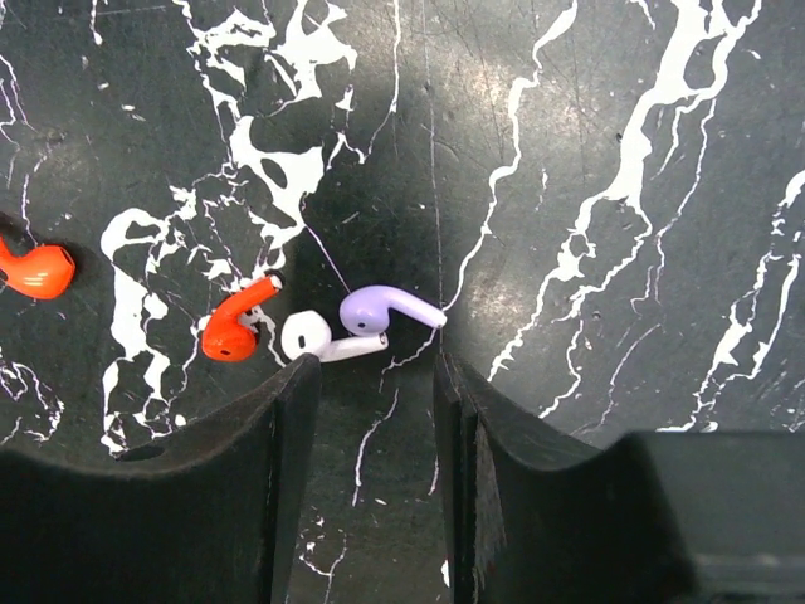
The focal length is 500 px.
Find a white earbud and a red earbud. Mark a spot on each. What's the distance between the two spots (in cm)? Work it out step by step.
White earbud: at (306, 330), depth ≈ 15.3 cm
Red earbud: at (40, 273), depth ≈ 14.2 cm
Offset across the image ≈ 7.7 cm
Depth offset = 15.3 − 14.2 = 1.1 cm
Straight-line distance = √(offset across the image² + depth offset²) = √(7.7² + 1.1²) = 7.8 cm
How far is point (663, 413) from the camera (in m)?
0.176
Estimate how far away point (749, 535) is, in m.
0.031
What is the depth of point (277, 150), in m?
0.142
